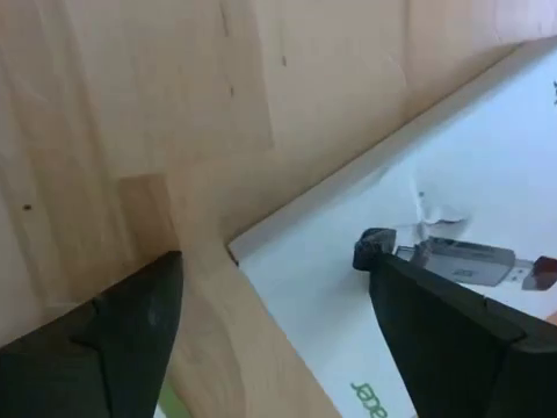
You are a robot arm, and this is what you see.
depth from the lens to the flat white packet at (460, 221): 111 mm
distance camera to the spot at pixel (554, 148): 114 mm
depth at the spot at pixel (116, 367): 61 mm
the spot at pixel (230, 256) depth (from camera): 104 mm
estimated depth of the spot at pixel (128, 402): 67 mm
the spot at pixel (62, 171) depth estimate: 84 mm
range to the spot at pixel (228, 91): 92 mm
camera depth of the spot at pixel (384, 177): 102 mm
